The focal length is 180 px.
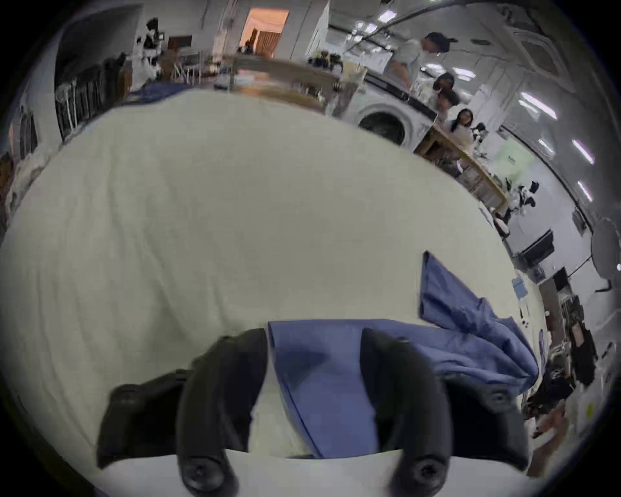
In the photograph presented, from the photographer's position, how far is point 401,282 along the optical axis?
0.23m

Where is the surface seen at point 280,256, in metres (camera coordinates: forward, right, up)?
(0.196, -0.033, -0.008)

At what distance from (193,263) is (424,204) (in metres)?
0.49

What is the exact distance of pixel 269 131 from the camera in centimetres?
36.1

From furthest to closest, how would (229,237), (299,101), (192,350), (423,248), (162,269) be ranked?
(299,101)
(423,248)
(229,237)
(162,269)
(192,350)

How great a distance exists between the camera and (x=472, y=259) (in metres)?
0.36

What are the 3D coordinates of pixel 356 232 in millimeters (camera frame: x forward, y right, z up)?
(257, 65, 24)

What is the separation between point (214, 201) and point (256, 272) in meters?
0.11

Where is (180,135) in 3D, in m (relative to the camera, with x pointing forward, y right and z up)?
(0.264, -0.261, 0.228)

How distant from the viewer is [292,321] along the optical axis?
163 mm

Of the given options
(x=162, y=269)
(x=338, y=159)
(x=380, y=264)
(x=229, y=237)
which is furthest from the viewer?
(x=338, y=159)

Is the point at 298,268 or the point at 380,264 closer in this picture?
the point at 298,268

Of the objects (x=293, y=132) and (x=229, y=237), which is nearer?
(x=229, y=237)

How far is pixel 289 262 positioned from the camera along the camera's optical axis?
19.7cm

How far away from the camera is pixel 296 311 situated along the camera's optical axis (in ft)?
0.56

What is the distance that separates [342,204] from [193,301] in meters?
0.24

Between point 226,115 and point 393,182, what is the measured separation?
46.0 cm

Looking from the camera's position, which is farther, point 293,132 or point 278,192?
point 293,132

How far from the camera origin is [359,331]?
0.17 m

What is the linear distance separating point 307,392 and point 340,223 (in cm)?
20.8

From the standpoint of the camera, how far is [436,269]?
0.846ft

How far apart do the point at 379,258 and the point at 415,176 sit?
43.0 cm

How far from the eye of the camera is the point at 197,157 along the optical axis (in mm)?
242
